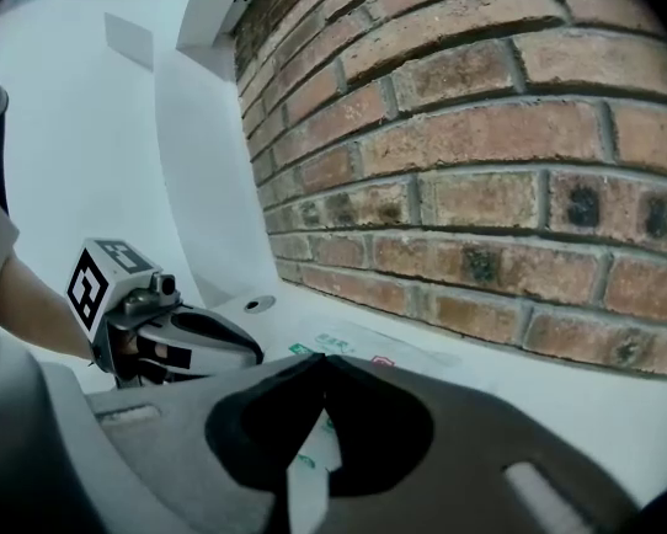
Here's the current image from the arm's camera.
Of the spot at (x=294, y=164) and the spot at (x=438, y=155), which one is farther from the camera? the spot at (x=294, y=164)
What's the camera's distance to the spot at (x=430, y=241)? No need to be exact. 0.18 m
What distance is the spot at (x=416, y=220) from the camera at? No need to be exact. 0.19 m
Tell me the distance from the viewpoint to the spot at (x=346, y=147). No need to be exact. 0.21 m
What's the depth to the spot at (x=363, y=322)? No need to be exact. 0.27 m
